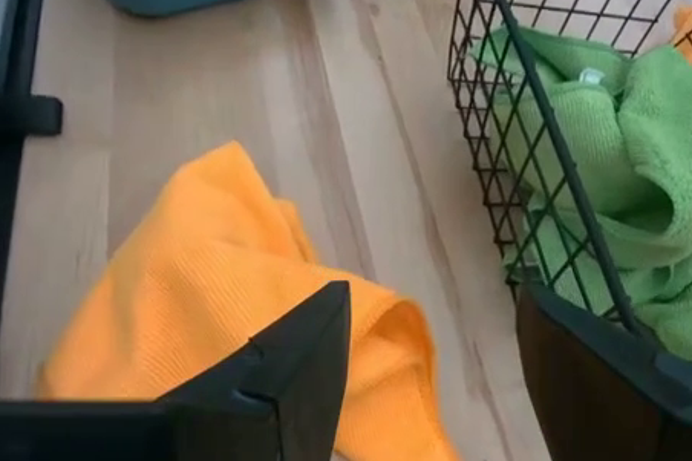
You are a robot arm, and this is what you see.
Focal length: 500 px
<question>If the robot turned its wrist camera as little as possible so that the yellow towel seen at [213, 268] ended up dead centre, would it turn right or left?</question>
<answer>left</answer>
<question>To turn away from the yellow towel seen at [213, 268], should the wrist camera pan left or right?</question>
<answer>right</answer>
